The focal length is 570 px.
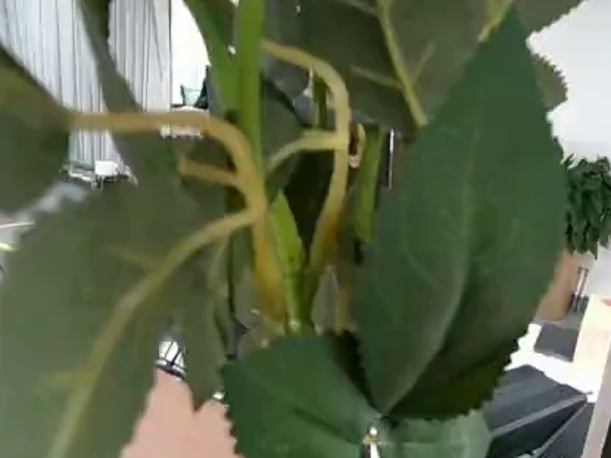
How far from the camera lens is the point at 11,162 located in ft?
0.27

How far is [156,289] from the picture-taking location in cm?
7.9

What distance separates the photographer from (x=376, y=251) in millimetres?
83

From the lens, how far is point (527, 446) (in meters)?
0.70

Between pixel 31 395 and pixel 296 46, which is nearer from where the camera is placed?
pixel 31 395

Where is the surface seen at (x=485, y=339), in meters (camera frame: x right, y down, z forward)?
(0.028, 0.017, 0.087)

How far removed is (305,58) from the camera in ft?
0.32

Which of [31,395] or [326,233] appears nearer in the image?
[31,395]

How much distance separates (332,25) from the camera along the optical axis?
0.314ft

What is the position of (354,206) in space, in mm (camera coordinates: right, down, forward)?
(9, -4, 105)

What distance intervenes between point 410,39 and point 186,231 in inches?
1.87

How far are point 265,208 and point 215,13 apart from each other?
32 millimetres

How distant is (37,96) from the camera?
0.272ft

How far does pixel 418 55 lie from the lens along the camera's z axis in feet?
0.31

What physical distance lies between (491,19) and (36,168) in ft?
0.24

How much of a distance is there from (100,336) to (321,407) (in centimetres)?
3.6

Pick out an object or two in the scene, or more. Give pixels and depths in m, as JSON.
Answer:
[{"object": "leaves", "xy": [452, 237], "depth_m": 0.079}]
